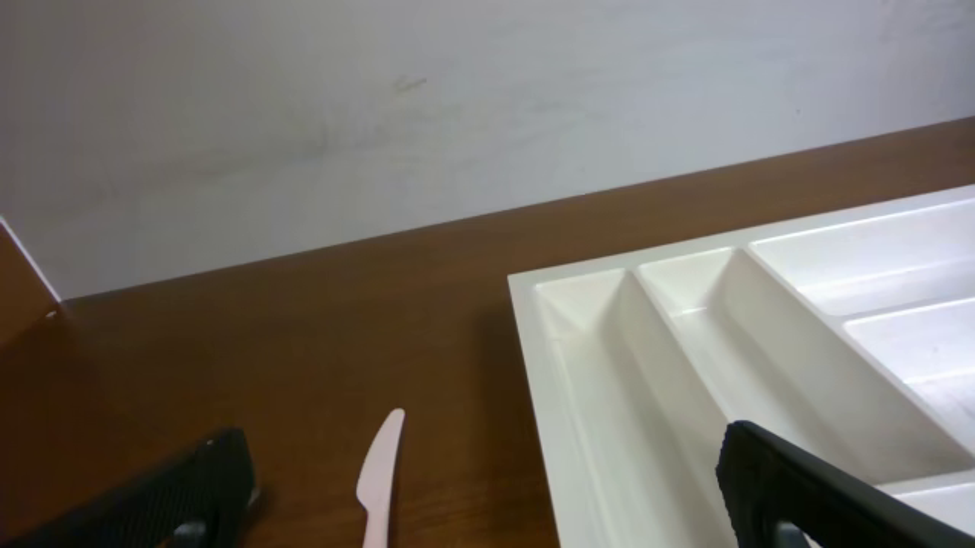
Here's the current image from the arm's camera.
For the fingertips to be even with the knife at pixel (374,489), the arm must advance 14.0 centimeters.
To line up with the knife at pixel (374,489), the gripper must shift left.
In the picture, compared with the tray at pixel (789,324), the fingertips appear lower.
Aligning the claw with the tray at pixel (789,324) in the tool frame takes 19.2 centimeters right and 9.4 centimeters down.
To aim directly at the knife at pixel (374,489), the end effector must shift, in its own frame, down.
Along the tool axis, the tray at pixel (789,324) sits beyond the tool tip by 19.6 centimeters.
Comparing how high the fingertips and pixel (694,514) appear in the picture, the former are higher.
